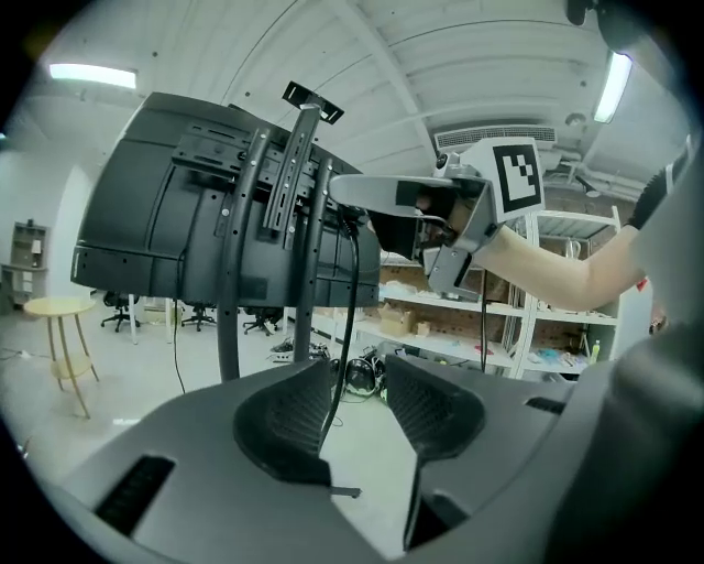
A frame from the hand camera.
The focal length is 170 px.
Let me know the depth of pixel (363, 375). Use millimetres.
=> 1414 mm
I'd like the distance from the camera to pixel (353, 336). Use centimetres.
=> 265.6 cm
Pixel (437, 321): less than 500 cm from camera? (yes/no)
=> Yes
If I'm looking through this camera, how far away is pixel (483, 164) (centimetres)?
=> 9.8 cm
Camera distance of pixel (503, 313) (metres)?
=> 1.108 m
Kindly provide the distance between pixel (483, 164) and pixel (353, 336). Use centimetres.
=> 275.8 cm
